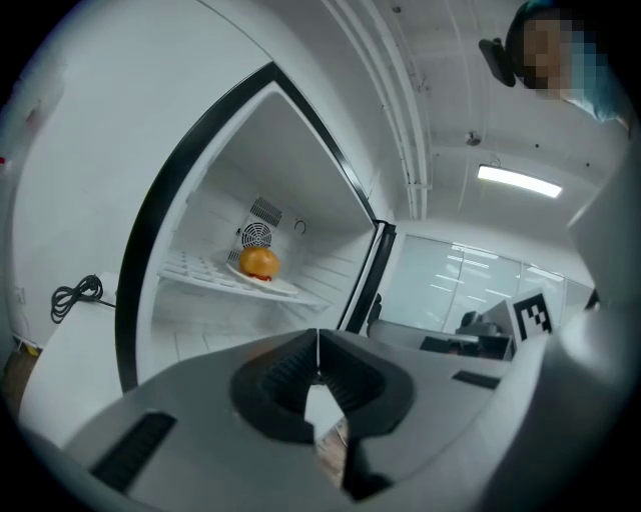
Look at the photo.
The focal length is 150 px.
Input: Depth check: which is nearer the camera, the point at (228, 336) or the point at (423, 326)?
Output: The point at (228, 336).
Input: Out of the point at (251, 315) and the point at (207, 282), which one is the farther away?
Output: The point at (251, 315).
Input: Can you see whether the point at (402, 276) or the point at (349, 148) is farther from the camera?
Output: The point at (402, 276).
